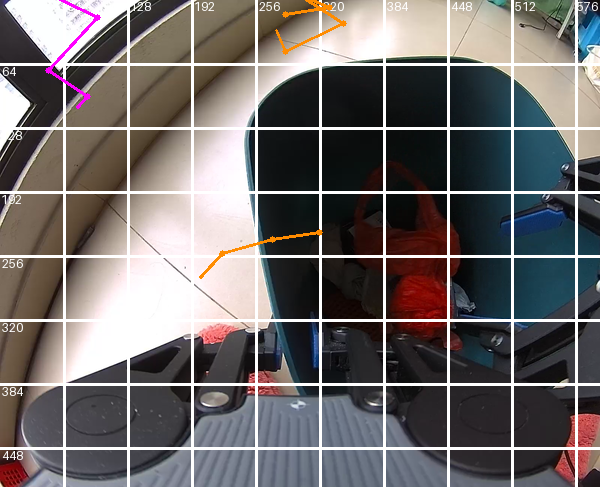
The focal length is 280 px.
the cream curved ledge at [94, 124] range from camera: 38.8 centimeters
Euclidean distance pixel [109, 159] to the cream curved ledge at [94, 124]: 8.7 centimeters
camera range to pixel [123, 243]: 45.1 centimeters
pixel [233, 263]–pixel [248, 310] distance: 7.5 centimeters
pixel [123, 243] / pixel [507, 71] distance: 104.7 centimeters
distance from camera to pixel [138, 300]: 41.1 centimeters
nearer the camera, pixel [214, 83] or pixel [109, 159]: pixel [109, 159]
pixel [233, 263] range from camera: 41.7 centimeters
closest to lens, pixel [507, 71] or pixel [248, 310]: pixel [248, 310]
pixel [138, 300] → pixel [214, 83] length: 50.9 centimeters
